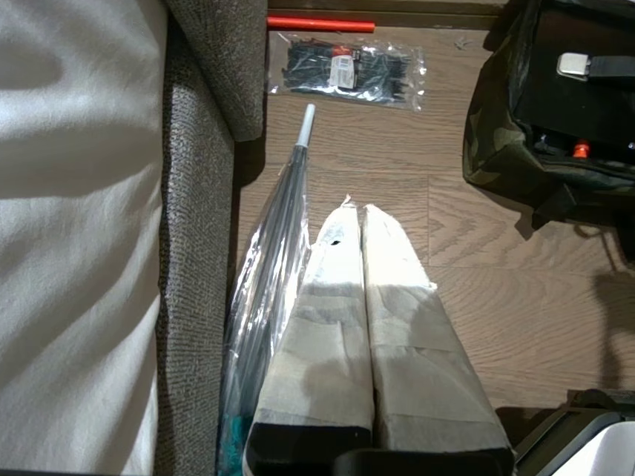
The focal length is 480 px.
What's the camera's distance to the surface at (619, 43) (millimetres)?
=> 572 mm
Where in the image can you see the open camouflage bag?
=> (504, 158)
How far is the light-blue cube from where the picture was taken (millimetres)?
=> light-blue cube not visible
